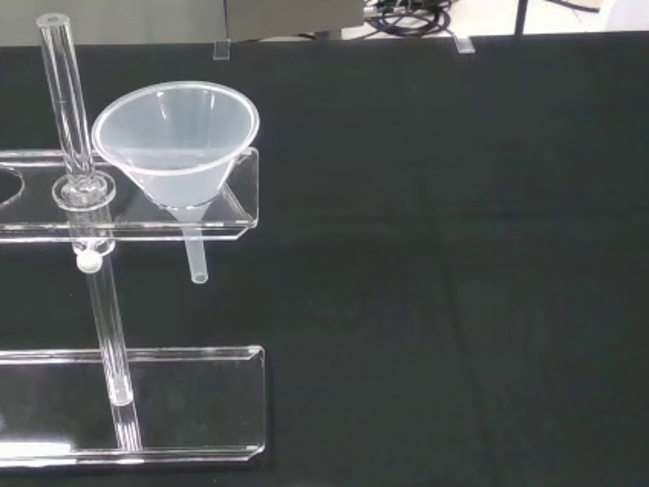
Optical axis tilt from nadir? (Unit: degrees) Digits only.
51
